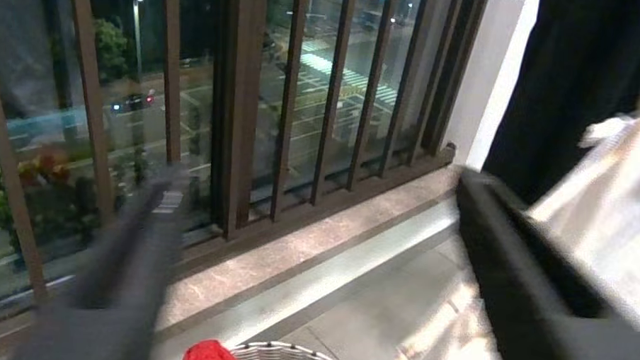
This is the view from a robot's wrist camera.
- What distance is the spot at (x=174, y=93) from the camera at? (in metres)
= 0.79
- How far away from the viewer does the spot at (x=11, y=158) sit? (in metres)
= 0.65
- dist the spot at (x=416, y=317) to the spot at (x=397, y=203)? (in metres)
= 0.35
- Need depth of the spot at (x=397, y=203) from the camera. (in metres)
= 1.38
- Tell me how far into the scene the spot at (x=416, y=317) sits, measured from the camera. (in metres)
= 1.39
